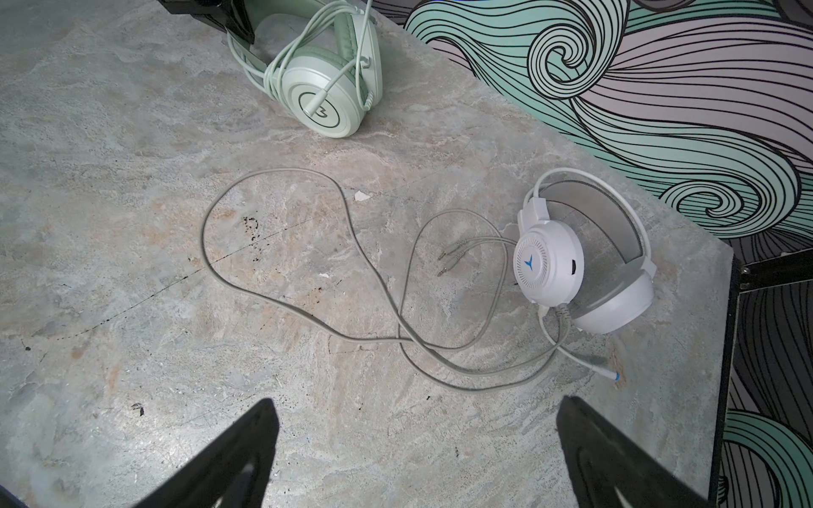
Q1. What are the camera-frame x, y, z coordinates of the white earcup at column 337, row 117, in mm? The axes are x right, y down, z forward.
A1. (-102, -156, 360)

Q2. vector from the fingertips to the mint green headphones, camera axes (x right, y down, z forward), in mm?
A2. (-104, -227, 233)

